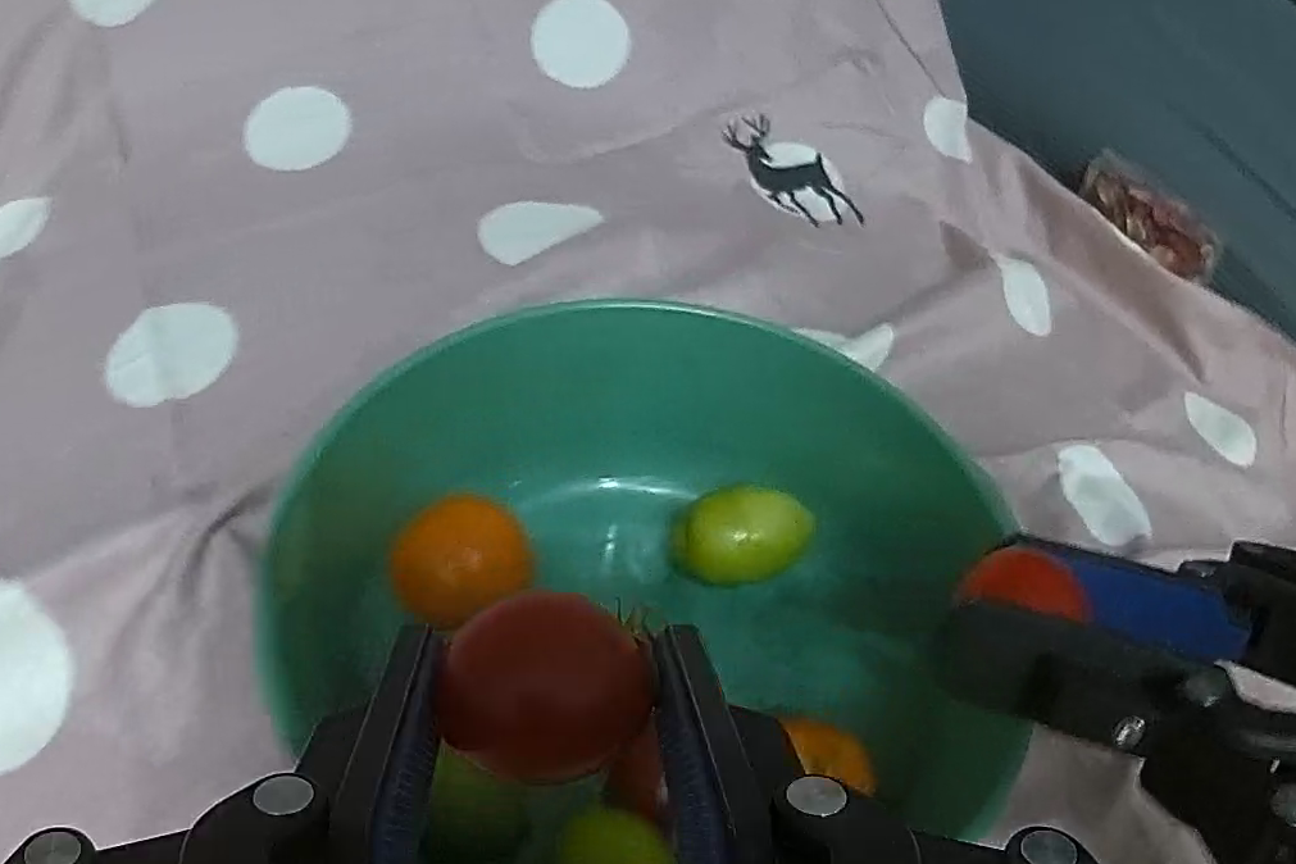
versus the green bowl seen at x=596, y=419, the dark red tomato seen at x=546, y=680 in camera depth: closer
The dark red tomato seen at x=546, y=680 is the target; the vertical direction the green bowl seen at x=596, y=419 needs to travel in the image is down.
